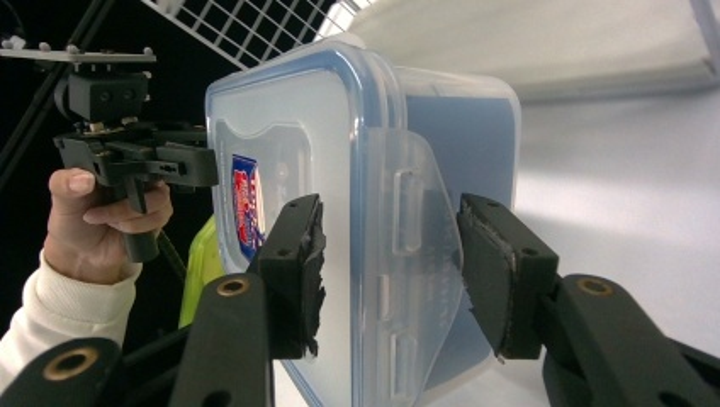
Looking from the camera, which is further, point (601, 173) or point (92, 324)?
point (92, 324)

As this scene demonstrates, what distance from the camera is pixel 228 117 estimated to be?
0.727 feet

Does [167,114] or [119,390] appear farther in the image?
[167,114]

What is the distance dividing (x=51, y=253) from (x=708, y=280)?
411mm

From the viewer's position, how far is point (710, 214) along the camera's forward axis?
13.5 centimetres

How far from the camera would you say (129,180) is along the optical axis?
0.820 ft

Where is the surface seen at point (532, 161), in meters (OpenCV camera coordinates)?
(0.095, -0.023, 0.202)

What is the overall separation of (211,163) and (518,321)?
0.212 m

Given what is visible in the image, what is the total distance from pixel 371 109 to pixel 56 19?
121.5 centimetres

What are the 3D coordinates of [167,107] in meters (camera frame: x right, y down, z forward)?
(-0.544, -0.271, 1.040)

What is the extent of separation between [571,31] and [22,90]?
1162 mm

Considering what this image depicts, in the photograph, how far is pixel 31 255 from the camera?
954 millimetres

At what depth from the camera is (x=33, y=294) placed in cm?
31.0

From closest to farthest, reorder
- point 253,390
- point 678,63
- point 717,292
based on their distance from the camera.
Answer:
point 253,390
point 717,292
point 678,63

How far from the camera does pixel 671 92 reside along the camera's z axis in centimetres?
16.3

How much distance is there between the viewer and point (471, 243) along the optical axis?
0.308 ft

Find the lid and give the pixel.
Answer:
(289, 128)

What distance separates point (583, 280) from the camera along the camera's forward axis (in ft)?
0.229
